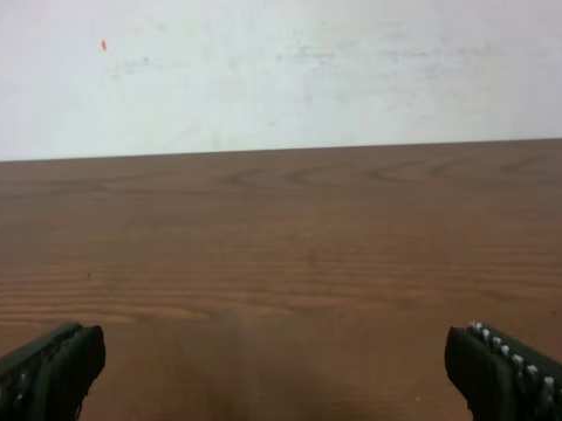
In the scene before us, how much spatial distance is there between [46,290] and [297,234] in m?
0.251

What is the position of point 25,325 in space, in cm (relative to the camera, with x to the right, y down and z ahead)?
(-21.4, 9.7, 31.4)

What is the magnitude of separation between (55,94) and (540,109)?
751mm

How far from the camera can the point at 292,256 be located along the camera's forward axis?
387 mm

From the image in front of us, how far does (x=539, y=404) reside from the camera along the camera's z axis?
6.3 centimetres

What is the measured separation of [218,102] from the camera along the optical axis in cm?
57.4

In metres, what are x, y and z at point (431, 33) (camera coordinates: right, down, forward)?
(0.215, -0.253, 0.542)

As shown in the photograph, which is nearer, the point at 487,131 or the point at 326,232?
the point at 326,232

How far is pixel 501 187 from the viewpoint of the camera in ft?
1.646

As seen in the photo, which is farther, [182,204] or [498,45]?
[498,45]

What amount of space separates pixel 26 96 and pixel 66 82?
2.59 inches

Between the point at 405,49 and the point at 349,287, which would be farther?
the point at 405,49

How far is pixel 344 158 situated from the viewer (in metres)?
0.584

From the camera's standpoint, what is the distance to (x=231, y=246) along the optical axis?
1.325 feet

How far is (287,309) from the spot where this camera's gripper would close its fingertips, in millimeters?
237

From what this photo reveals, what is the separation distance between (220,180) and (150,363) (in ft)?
0.963

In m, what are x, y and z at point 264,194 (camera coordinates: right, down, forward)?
(-0.022, -0.020, 0.494)

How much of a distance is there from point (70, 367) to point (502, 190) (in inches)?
21.17

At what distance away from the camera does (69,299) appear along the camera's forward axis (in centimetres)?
33.8

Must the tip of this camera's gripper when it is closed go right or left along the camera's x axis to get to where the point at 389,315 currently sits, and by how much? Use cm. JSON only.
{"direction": "right", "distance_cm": 9.2}

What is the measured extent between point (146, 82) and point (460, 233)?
467mm

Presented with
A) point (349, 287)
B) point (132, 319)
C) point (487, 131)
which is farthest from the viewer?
point (487, 131)

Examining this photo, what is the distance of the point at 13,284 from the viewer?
35.6cm

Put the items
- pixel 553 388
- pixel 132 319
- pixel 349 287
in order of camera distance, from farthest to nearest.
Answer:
1. pixel 349 287
2. pixel 132 319
3. pixel 553 388

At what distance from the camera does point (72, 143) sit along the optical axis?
59.3 cm

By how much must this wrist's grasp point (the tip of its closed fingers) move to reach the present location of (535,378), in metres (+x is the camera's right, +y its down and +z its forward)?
(0.047, -0.004, -0.028)

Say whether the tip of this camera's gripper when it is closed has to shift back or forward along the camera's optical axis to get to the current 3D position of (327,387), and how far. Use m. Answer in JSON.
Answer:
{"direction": "forward", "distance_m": 0.169}
